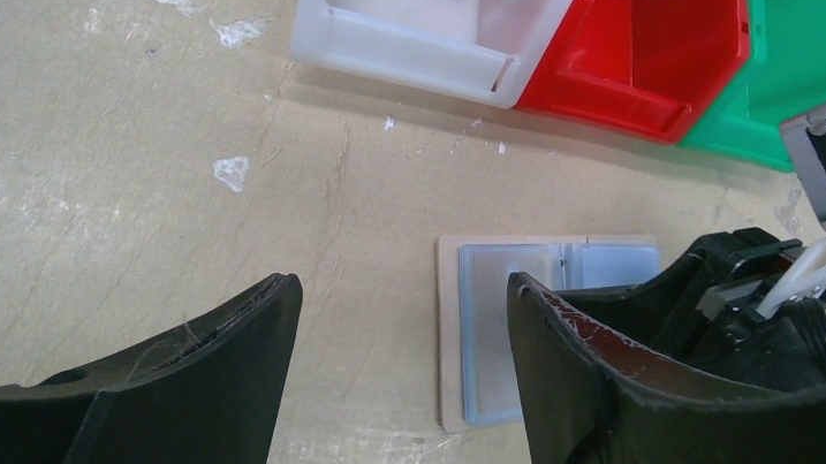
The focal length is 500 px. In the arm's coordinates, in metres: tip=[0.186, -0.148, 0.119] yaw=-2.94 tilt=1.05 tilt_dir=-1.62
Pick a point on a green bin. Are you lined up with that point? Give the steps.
Green bin: pixel (808, 65)
Going straight down, the gripper lands at: (323, 284)
Error right in the image: about 0.327 m
Error up in the image: about 0.154 m
Image right, in the arm's axes = (cos(yaw), sin(yaw)) = (cos(-2.94), sin(-2.94)) = (-0.980, -0.200)
Image up, in the arm's axes = (-sin(yaw), cos(yaw)) = (0.200, -0.980)
Move = error right * image right + error up * image up = 0.327 * (-0.980, -0.200) + 0.154 * (0.200, -0.980) = (-0.290, -0.216) m
Goal = tip + move = (0.186, -0.148) + (-0.290, -0.216) = (-0.104, -0.364) m
Length of the move = sqrt((-0.290)^2 + (-0.216)^2) = 0.362 m
Lined up (within 0.02 m)? 0.362 >= 0.02, so no
